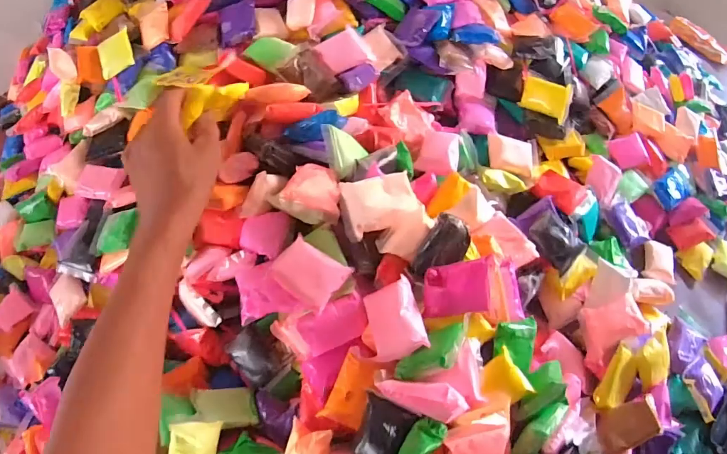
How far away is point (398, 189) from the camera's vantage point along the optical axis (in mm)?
382

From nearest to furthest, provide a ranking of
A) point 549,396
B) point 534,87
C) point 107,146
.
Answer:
point 549,396
point 107,146
point 534,87

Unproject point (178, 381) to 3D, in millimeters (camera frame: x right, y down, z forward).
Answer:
(-180, 152, 383)

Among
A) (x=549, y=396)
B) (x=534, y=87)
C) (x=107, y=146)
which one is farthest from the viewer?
(x=534, y=87)

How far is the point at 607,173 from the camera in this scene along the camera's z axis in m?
0.484

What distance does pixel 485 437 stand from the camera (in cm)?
29.4

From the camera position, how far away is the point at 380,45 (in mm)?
491

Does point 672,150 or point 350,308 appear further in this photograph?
point 672,150

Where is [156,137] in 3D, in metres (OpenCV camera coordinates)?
(-0.174, -0.080, 0.339)

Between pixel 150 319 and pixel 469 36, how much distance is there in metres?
0.484

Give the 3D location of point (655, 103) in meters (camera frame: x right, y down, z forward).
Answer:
(0.446, -0.193, 0.530)

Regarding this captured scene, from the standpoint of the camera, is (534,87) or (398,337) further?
(534,87)

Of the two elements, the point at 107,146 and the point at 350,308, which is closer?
the point at 350,308

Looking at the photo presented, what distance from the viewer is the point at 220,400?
381 millimetres

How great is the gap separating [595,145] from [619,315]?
278 millimetres

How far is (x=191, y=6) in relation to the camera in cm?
46.5

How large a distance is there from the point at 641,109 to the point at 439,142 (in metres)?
0.328

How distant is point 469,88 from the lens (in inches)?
21.08

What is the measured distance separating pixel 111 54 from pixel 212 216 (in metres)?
0.275

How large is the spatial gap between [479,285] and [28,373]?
495mm

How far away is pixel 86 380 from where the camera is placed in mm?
223

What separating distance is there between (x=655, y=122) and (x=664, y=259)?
0.196 meters

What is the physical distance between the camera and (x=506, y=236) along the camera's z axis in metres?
0.425
